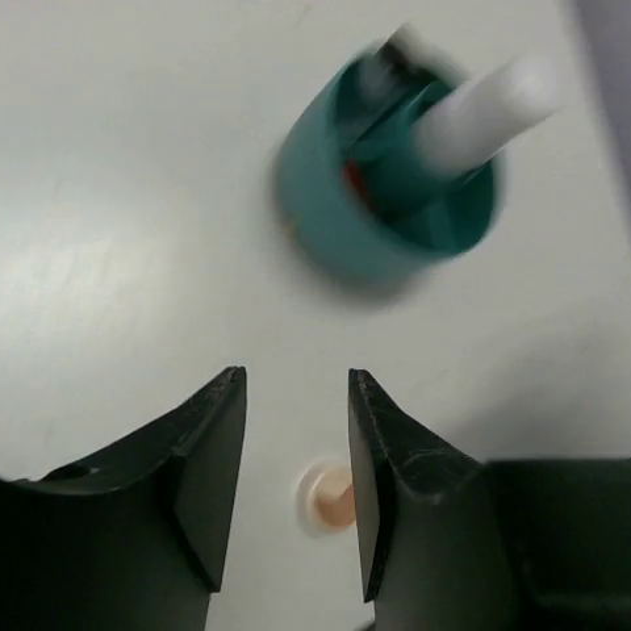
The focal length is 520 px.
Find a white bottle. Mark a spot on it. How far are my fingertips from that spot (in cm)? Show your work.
Where the fingertips would meet: at (296, 378), depth: about 14.9 cm
White bottle: at (472, 124), depth: about 28.0 cm
Forward = object depth - fingertip depth = 28.0 - 14.9 = 13.1 cm
Right of the fingertips: about 9.1 cm
Down from the fingertips: about -12.4 cm
Straight-line distance = sqrt(forward^2 + right^2 + down^2) = sqrt(13.1^2 + 9.1^2 + (-12.4)^2) = 20.2 cm
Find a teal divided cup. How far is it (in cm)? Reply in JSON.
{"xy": [364, 249], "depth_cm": 33.7}
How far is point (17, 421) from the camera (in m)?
0.297
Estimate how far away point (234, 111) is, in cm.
39.0
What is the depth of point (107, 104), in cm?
34.6
